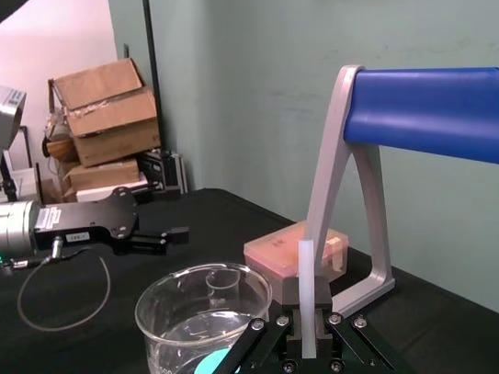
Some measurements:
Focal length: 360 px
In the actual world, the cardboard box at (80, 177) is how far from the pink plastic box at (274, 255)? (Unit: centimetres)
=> 147.7 cm
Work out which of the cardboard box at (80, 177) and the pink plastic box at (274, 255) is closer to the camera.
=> The pink plastic box
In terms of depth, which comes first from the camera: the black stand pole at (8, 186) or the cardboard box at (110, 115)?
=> The black stand pole
